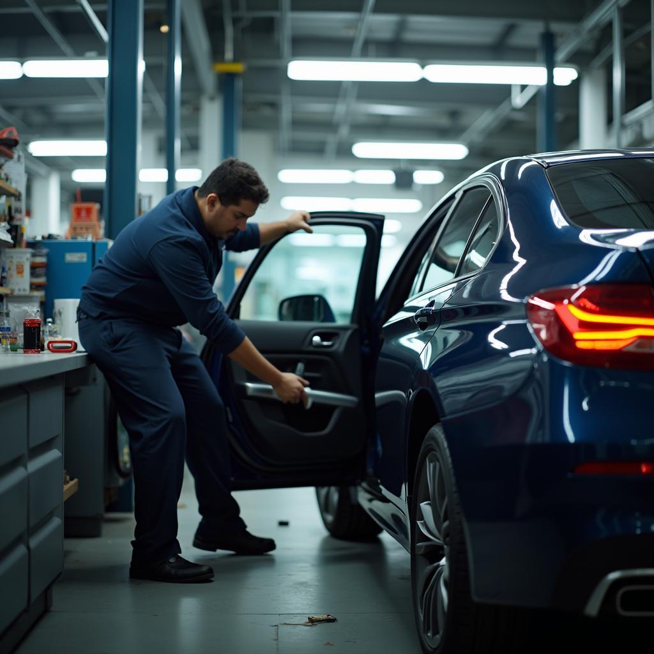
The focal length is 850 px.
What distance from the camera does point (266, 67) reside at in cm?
1294

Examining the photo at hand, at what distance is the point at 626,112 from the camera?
1076cm

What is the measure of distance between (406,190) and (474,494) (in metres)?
16.0

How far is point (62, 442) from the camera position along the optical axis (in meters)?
2.82

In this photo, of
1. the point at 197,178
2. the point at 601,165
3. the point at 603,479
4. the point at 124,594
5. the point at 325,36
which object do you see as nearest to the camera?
the point at 603,479

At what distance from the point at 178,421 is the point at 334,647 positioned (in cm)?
106

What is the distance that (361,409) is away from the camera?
3.53m

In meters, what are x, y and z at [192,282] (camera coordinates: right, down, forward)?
(-0.48, -0.16, 3.03)

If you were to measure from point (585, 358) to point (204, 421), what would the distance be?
2.07m

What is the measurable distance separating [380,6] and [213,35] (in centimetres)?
274

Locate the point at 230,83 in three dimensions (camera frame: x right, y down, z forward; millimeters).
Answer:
(-1372, -3468, 12141)

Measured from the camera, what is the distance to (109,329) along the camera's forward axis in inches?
126

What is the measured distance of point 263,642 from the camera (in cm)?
245

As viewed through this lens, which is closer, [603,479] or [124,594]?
[603,479]

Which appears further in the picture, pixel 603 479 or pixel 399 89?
pixel 399 89

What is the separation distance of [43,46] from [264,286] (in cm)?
310

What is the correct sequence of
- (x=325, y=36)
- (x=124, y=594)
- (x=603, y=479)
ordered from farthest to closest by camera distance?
1. (x=325, y=36)
2. (x=124, y=594)
3. (x=603, y=479)

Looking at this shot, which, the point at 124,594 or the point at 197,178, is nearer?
the point at 124,594

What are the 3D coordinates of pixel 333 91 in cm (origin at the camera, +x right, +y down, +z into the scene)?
(11, -377, 1360)

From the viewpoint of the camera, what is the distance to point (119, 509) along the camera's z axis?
4.67 metres

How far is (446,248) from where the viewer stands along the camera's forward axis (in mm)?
2930

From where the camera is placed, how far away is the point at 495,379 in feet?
5.97

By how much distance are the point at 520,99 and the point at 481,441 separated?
12.0m
